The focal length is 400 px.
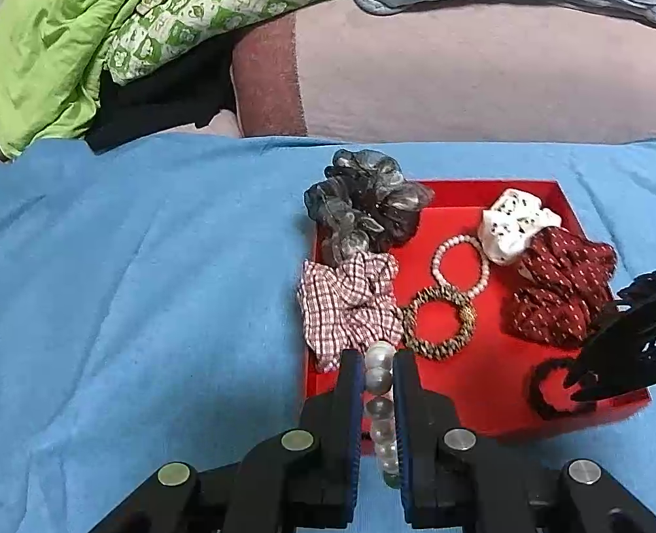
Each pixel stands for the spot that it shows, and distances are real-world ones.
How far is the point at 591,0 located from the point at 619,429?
524 mm

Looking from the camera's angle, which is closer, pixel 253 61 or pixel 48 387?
pixel 48 387

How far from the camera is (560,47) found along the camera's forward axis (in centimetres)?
40.3

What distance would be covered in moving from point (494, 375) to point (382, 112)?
35.2cm

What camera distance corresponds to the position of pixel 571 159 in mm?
432

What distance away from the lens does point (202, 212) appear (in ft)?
1.36

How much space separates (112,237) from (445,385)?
0.36m

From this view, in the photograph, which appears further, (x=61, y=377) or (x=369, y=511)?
(x=61, y=377)

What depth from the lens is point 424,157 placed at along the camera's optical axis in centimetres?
46.3

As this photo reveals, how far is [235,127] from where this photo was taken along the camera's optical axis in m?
0.55

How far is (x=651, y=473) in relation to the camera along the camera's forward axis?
0.19 m

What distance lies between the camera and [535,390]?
247 mm

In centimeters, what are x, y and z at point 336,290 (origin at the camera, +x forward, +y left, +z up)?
(27.4, -0.6, -1.6)

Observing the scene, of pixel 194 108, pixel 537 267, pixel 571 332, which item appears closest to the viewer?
pixel 571 332

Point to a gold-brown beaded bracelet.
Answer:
[439, 322]

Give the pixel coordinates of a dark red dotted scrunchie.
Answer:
(559, 288)

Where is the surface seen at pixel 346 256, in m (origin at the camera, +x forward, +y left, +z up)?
(0.302, -0.014, 0.008)

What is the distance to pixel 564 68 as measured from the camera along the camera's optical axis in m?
0.41

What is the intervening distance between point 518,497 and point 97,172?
22.11 inches
